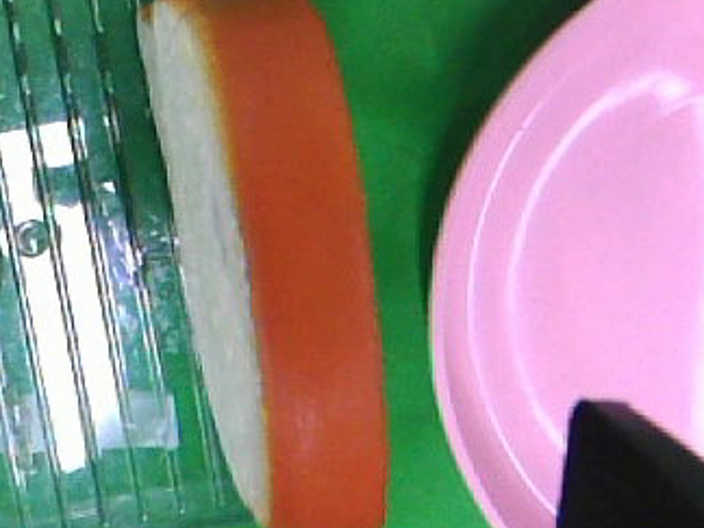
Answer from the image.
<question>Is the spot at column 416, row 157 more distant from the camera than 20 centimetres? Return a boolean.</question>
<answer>true</answer>
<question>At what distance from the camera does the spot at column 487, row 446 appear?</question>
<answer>29.8 centimetres</answer>
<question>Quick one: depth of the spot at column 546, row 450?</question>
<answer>31.1 centimetres</answer>
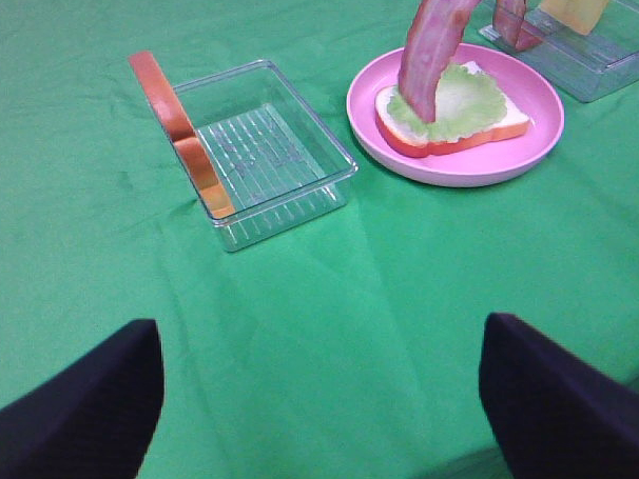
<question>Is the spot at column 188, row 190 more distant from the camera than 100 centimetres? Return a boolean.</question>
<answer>false</answer>
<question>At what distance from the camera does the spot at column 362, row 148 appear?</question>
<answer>51.9 centimetres</answer>
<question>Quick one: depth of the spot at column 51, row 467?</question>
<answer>7.5 centimetres</answer>
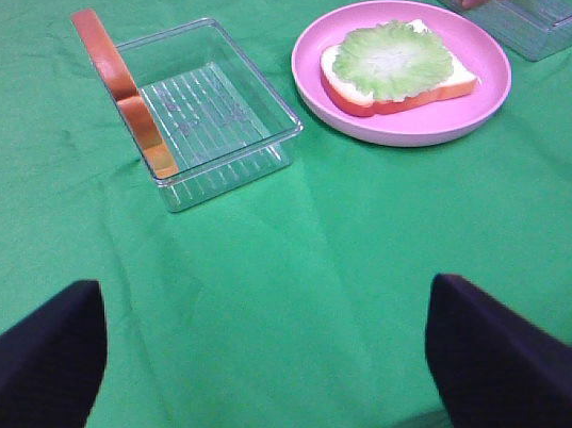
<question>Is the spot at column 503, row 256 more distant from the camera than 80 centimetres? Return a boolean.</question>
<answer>false</answer>
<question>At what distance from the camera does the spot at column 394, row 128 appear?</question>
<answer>49.5 centimetres</answer>
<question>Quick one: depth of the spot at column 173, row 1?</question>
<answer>63.8 centimetres</answer>
